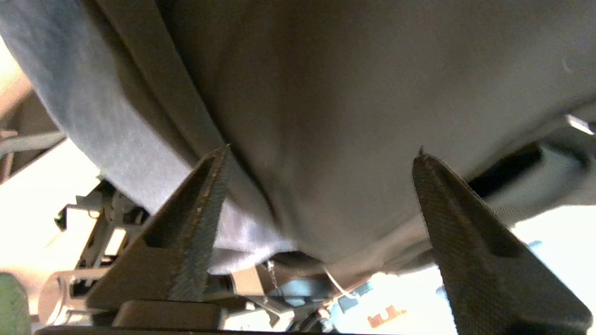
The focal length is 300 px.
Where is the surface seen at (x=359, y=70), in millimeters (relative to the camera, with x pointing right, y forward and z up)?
(27, 135, 46)

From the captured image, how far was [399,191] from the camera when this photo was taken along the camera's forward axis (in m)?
0.19

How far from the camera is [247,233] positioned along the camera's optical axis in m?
0.19

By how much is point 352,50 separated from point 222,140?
7.7 centimetres

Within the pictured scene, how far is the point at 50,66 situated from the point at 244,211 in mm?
129

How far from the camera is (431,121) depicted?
0.16m

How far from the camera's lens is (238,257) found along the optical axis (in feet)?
0.65

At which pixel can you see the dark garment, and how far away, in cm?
[363,117], 15.1 cm

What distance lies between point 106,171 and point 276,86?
0.12m

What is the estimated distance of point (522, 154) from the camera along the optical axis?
0.639ft

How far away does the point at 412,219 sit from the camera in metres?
0.21

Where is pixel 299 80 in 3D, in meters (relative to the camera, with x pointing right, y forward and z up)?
(0.001, 0.141, 0.042)

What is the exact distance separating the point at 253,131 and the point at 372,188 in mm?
78

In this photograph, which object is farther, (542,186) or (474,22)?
(542,186)

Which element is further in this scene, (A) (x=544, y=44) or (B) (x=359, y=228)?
(B) (x=359, y=228)

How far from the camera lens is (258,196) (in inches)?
6.73

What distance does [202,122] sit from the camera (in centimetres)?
14.9
